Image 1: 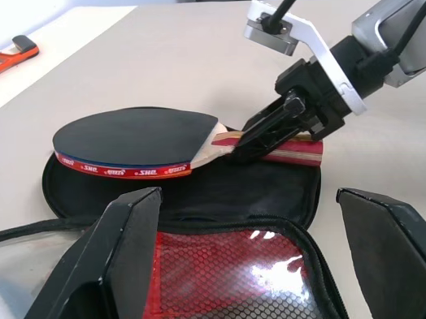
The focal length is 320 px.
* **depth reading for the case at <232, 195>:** 11 inches
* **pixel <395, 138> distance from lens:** 12 inches
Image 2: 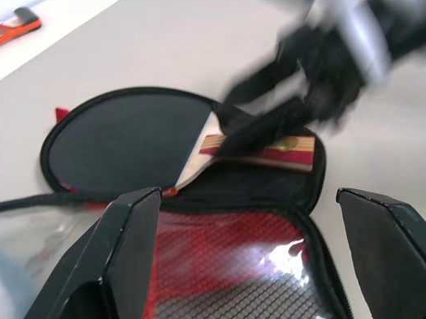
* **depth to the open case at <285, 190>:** 10 inches
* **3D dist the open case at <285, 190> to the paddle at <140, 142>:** 6 inches
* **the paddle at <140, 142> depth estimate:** 13 inches
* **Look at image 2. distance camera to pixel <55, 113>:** 15 inches
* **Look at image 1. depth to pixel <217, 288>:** 8 inches
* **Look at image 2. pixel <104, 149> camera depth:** 13 inches
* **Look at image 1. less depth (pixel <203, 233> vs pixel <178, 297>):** Pixel <178, 297>
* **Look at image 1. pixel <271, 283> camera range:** 8 inches
